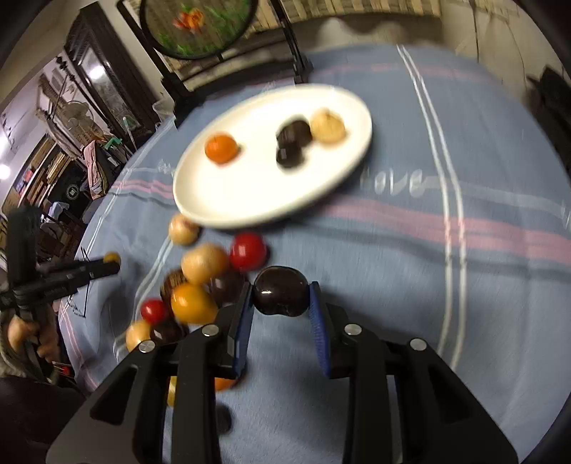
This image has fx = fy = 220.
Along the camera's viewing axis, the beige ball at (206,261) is 175 mm out.
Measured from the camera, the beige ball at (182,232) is 227 mm away.
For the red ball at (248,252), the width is 31 mm.
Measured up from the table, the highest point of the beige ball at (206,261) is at 36 mm.
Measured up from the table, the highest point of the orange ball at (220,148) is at 45 mm.
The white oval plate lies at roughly 240 mm from the camera.
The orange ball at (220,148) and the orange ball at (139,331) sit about 238 mm from each other.
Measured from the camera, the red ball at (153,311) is 179 mm away.
